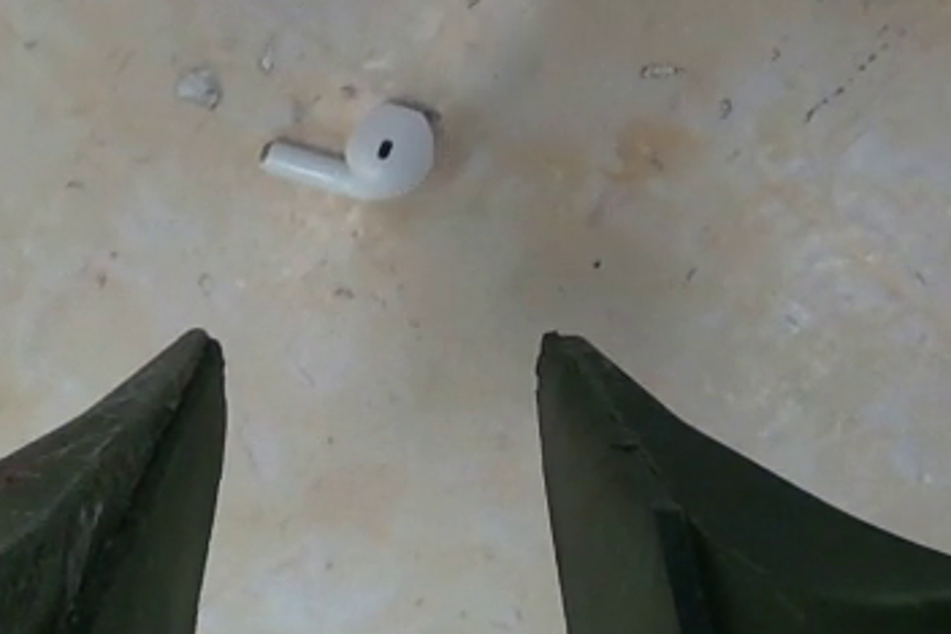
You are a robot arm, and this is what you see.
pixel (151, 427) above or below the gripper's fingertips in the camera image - below
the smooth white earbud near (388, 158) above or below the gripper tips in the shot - above
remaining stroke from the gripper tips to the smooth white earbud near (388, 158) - 4.7 centimetres
